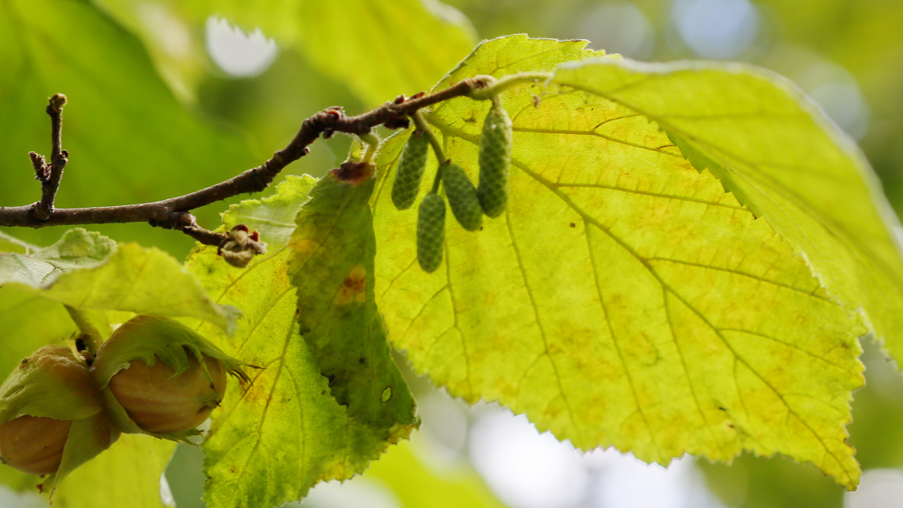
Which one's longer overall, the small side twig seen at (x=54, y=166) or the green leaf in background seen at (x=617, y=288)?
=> The green leaf in background.
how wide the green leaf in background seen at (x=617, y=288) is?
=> 68 millimeters.
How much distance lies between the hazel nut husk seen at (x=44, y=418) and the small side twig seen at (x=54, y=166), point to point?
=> 43 millimeters.
